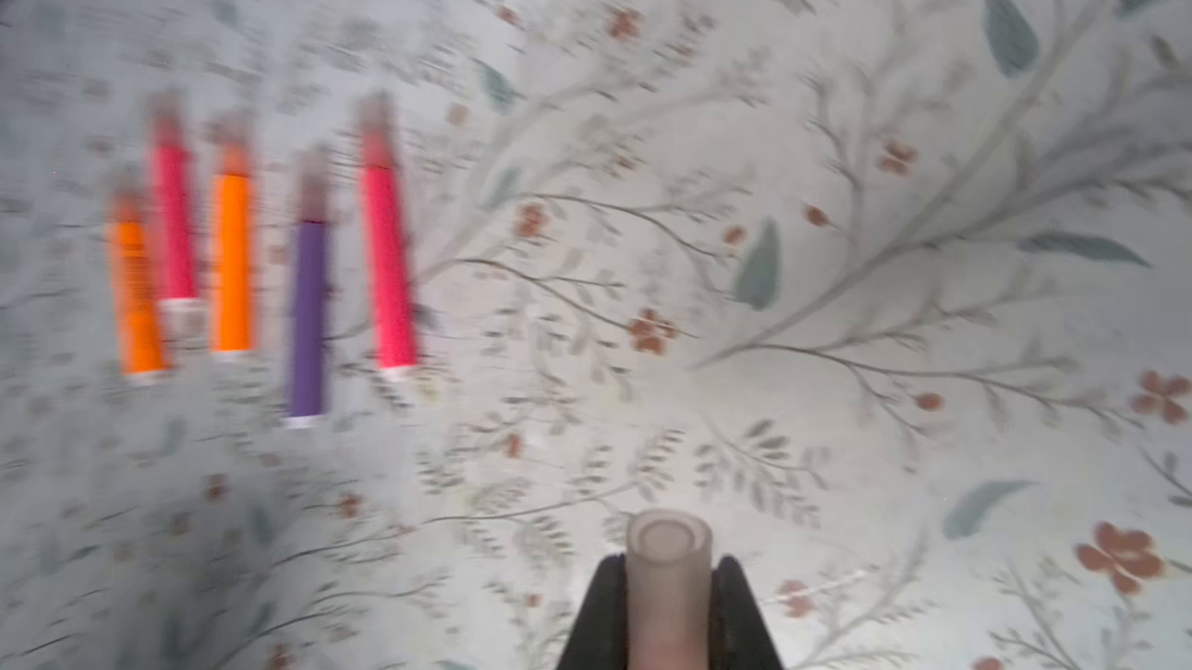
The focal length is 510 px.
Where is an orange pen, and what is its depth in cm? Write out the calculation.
Position in the image: (142, 352)
Edge pixels: (116, 188), (147, 383)
Apparent span = √((147 − 116)² + (383 − 188)²) = 197 px
True span ≈ 12.6 cm
Distance from the camera = focal length × true span ÷ apparent span = 510 × 12.6 ÷ 197 = 32.6 cm
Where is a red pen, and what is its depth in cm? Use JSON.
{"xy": [381, 180], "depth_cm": 25.2}
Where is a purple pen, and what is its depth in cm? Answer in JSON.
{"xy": [310, 288], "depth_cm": 26.4}
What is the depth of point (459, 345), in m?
0.241
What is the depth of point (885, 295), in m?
0.179
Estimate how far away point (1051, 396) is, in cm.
16.0
